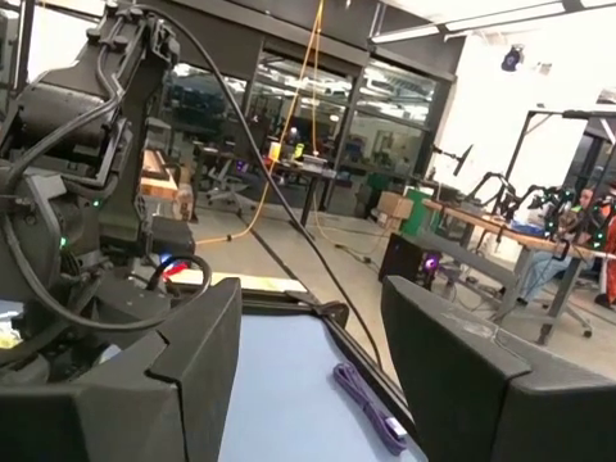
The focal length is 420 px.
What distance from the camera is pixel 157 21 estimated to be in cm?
41.3

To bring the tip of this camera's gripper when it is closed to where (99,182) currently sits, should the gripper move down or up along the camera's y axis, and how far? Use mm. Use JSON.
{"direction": "up", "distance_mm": 51}

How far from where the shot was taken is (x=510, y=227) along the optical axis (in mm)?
3094

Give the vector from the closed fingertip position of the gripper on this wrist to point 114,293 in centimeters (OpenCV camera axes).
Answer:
(-15.1, 3.0, 19.9)

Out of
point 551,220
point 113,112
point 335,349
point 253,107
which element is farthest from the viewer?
point 253,107

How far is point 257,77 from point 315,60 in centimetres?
66.9

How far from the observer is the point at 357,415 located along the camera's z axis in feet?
1.741

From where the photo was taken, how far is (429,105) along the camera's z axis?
5.267 meters

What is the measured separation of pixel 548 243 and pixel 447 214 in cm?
81.9

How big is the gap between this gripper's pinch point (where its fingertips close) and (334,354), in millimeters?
581

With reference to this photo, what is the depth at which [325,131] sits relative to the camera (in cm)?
484.6

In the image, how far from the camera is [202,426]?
0.227 feet

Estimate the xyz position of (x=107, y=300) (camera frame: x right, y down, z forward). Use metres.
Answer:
(-0.151, 0.052, 0.302)

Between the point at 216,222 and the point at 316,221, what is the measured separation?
52.08 inches

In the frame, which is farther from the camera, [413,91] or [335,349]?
[413,91]

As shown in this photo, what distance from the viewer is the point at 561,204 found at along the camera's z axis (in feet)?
10.067

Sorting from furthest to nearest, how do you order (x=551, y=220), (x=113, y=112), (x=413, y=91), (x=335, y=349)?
(x=413, y=91) → (x=551, y=220) → (x=335, y=349) → (x=113, y=112)

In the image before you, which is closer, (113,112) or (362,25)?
(113,112)

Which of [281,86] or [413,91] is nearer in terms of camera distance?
[281,86]

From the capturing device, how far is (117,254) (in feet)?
1.983

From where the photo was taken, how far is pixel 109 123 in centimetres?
28.0

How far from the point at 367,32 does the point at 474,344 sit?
5.150 metres

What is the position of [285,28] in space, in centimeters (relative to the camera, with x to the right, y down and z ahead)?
(-24.3, -212.1, 432.5)

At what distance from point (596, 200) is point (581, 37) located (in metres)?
2.283

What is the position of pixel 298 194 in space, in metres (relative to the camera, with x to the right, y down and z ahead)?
(-0.124, -0.431, 4.889)

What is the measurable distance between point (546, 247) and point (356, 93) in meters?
2.874

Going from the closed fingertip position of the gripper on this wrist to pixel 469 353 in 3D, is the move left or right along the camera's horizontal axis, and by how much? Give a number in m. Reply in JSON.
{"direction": "right", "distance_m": 0.023}
